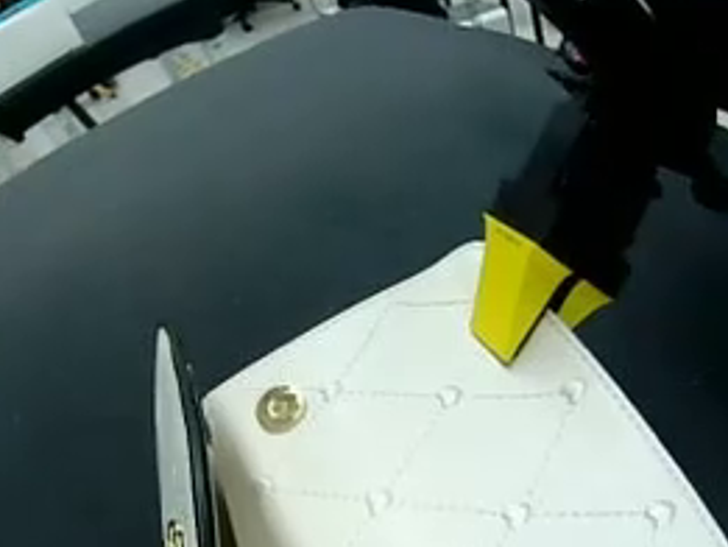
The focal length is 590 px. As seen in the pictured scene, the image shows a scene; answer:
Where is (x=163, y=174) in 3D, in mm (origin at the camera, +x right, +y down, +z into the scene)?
(-173, -92, 500)

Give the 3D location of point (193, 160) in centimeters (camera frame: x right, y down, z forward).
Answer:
(-14.5, -10.3, 50.4)

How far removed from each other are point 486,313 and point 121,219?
0.36 metres

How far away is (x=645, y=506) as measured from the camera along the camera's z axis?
13.9 centimetres

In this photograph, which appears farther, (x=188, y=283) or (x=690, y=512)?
(x=188, y=283)

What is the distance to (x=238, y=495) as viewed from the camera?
0.17 meters

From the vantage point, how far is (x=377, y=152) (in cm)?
42.8

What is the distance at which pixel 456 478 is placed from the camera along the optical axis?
0.16 m

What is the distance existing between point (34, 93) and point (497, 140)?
1.23m

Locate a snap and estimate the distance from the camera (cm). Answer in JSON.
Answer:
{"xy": [277, 406], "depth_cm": 19.7}

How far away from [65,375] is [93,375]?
2.4cm

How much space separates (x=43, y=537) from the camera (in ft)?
0.77

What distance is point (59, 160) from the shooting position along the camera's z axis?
0.64 m

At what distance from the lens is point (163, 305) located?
35.0 centimetres

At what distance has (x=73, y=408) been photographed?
299mm

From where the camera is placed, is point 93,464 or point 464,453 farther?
point 93,464

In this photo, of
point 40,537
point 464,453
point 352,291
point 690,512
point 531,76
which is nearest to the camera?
point 690,512
